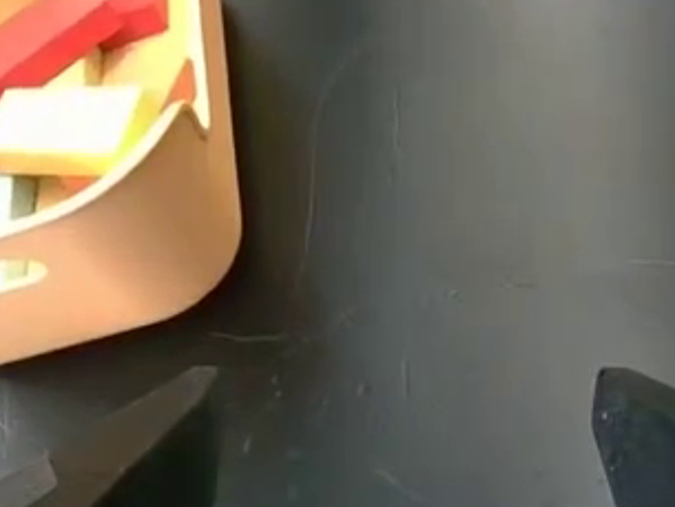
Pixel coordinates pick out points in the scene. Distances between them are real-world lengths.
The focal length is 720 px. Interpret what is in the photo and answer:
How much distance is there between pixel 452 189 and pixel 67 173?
0.437ft

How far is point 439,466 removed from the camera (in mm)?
189

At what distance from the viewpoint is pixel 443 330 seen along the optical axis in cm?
20.8

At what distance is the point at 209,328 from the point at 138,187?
7.1 centimetres

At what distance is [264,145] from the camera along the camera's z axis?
26.3 cm

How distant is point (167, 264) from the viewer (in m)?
0.199

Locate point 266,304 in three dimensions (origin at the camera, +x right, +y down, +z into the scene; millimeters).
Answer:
(-22, 16, 229)

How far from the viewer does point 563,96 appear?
0.789ft

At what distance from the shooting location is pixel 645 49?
242 millimetres

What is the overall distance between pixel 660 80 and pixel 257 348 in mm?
157

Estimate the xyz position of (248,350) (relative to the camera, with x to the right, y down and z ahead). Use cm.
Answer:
(-2.7, 3.0, 22.2)

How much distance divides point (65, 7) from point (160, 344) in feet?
0.491

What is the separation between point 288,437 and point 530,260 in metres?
0.088

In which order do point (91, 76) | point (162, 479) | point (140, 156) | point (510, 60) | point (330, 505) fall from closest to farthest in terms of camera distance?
1. point (162, 479)
2. point (140, 156)
3. point (330, 505)
4. point (510, 60)
5. point (91, 76)

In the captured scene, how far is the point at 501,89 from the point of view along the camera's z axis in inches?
9.80

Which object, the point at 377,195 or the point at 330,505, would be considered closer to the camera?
the point at 330,505

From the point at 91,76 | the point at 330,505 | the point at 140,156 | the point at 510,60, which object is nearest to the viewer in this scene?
the point at 140,156

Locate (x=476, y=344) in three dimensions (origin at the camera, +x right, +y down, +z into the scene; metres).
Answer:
(0.040, 0.026, 0.204)

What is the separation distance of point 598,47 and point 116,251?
6.88 inches

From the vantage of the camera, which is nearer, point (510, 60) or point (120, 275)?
point (120, 275)

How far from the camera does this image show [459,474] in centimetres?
18.6

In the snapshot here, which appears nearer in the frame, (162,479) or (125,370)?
(162,479)

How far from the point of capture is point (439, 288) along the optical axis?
21.6 centimetres
